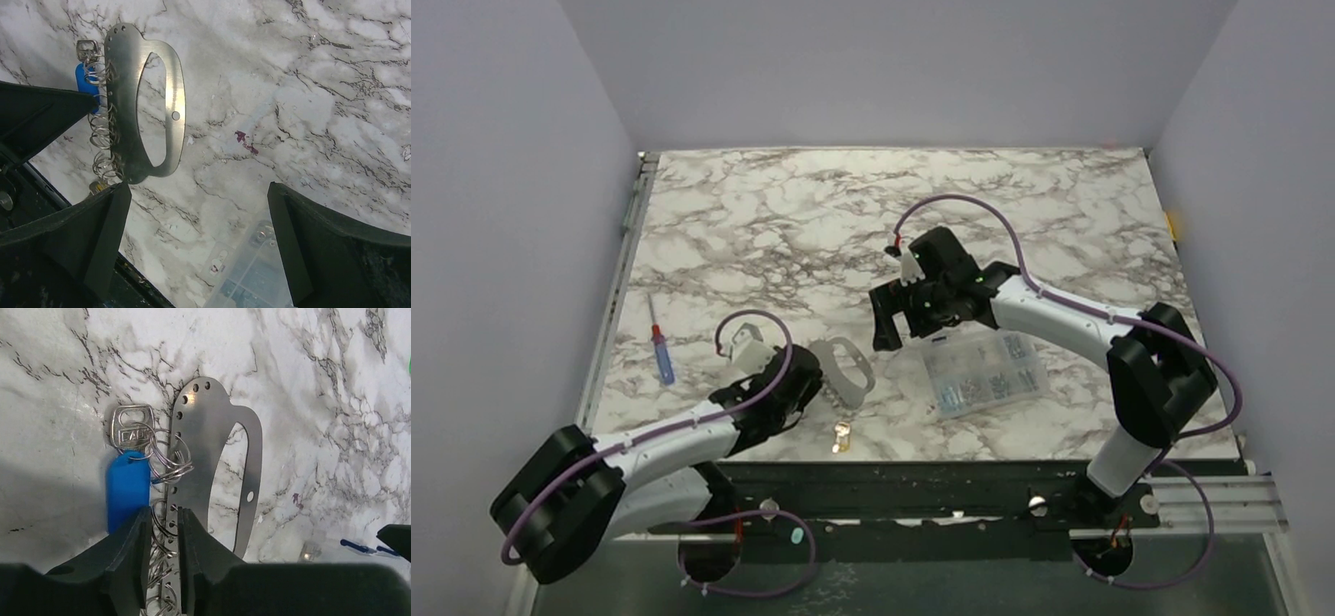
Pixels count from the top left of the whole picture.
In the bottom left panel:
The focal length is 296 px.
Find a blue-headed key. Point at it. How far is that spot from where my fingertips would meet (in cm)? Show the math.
Where the fingertips would meet: at (163, 515), depth ≈ 14.9 cm
Blue-headed key: at (128, 492), depth ≈ 14.0 cm
Ahead = object depth − fingertip depth = 14.0 − 14.9 = -0.9 cm
Right of the fingertips ≈ -1.7 cm
Down from the fingertips ≈ -1.2 cm
Total distance = √(ahead² + right² + down²) = √((-0.9)² + (-1.7)² + (-1.2)²) = 2.3 cm
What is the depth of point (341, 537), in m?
0.335
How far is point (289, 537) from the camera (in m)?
0.260
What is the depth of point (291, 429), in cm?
22.0
